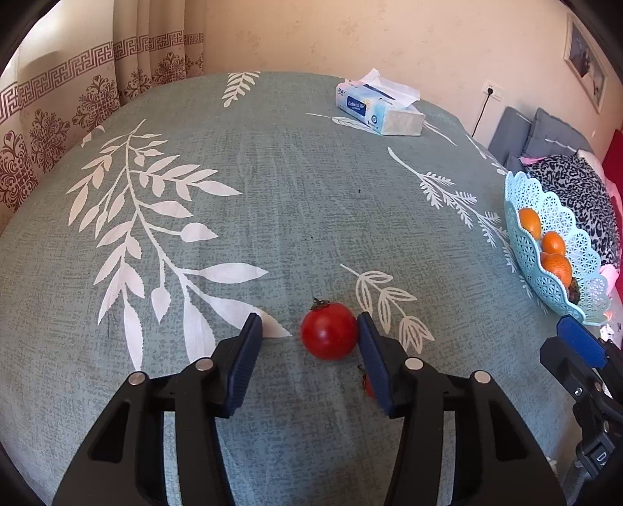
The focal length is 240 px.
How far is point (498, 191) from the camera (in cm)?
27.2
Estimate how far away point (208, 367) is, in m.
0.073
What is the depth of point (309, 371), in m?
0.113
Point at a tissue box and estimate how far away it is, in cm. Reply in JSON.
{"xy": [364, 102], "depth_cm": 28.6}
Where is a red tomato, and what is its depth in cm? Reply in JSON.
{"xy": [329, 332], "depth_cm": 10.6}
